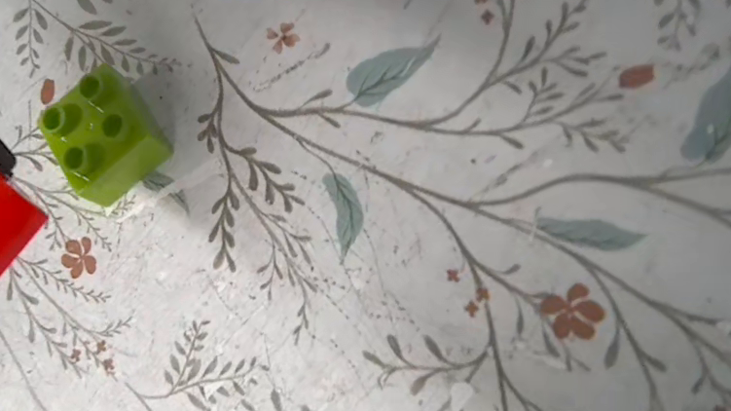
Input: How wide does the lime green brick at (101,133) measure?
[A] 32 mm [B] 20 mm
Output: A
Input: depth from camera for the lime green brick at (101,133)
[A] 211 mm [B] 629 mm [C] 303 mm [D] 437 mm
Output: A
